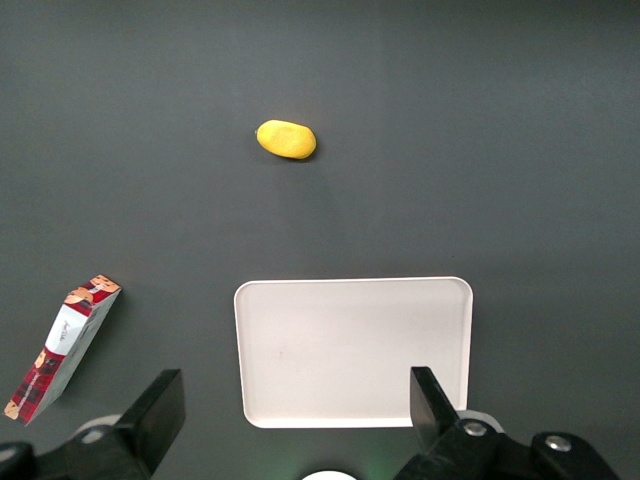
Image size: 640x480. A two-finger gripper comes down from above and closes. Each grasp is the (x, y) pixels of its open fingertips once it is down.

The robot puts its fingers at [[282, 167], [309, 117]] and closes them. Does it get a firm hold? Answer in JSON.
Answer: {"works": true}

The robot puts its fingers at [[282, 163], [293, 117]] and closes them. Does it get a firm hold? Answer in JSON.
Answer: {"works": true}

